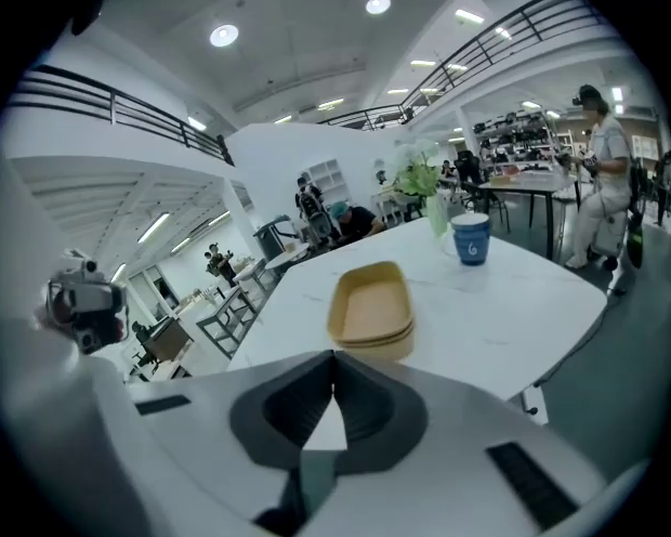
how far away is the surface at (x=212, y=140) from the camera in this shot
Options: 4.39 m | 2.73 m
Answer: 2.73 m
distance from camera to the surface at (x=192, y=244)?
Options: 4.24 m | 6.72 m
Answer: 4.24 m
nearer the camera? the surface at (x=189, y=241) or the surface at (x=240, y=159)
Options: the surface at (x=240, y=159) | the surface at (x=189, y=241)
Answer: the surface at (x=240, y=159)
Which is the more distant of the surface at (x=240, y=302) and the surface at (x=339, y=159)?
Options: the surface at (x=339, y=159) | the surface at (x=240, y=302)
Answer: the surface at (x=339, y=159)
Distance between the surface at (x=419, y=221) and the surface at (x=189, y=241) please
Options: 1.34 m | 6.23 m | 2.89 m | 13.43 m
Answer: 6.23 m
